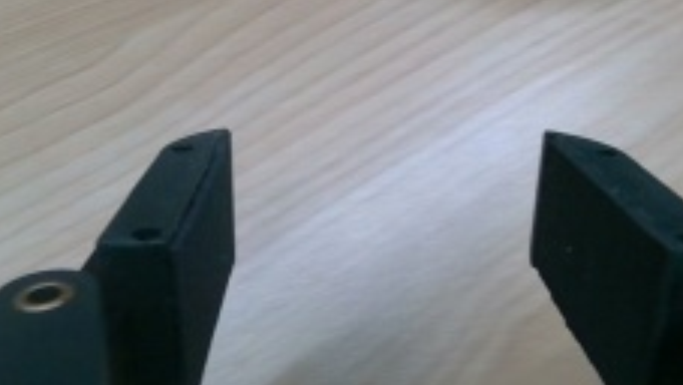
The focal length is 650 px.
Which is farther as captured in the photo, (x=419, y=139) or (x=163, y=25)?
(x=163, y=25)

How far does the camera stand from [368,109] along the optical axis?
16.0cm

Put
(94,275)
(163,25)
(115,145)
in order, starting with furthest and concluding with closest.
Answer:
1. (163,25)
2. (115,145)
3. (94,275)

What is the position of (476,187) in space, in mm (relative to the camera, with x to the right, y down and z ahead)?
(30, -1, 148)

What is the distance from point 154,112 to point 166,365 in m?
0.098

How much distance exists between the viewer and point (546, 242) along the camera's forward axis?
0.099 m

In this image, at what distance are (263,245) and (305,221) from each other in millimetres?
11

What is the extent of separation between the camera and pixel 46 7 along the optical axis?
181 mm

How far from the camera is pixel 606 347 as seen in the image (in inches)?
3.29

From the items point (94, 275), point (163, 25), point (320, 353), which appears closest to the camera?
point (94, 275)

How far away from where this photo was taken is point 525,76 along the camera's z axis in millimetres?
164

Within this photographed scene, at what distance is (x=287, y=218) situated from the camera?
0.144 m

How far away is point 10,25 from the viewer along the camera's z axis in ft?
0.582

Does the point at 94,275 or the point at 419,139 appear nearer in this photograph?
the point at 94,275

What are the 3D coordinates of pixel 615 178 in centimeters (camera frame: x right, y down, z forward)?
(3.5, -0.2, 8.4)

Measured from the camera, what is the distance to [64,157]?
0.153 meters

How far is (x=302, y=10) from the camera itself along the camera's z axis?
7.03 inches

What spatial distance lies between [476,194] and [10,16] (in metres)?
0.139

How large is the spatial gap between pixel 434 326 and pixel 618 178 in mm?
57

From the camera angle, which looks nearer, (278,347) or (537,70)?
(278,347)

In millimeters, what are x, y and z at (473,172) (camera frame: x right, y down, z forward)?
(30, -5, 150)

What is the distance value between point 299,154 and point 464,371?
0.060m
